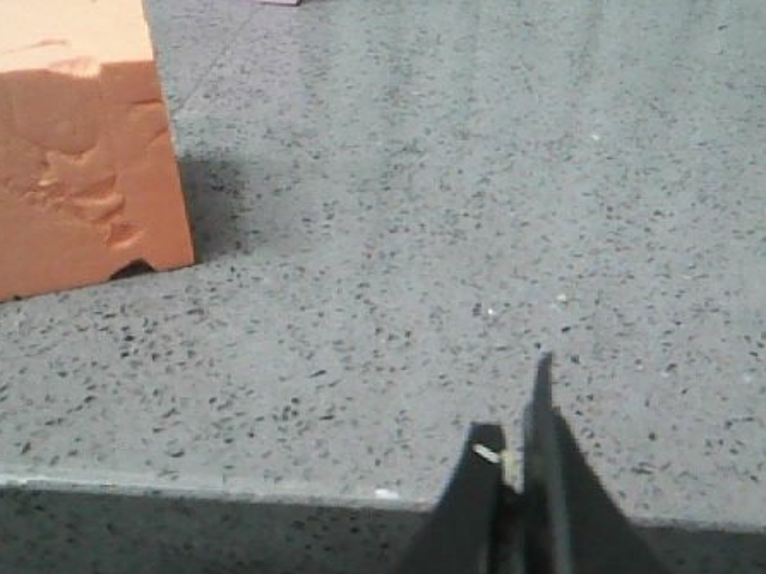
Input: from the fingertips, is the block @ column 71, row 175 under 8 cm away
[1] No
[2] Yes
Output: [1] No
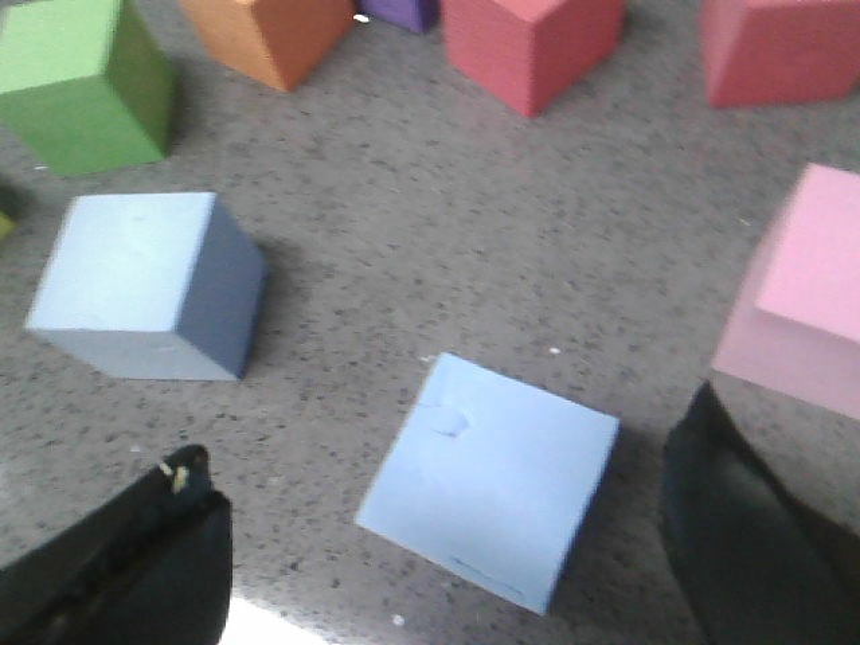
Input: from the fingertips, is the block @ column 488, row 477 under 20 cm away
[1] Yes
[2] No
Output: [1] Yes
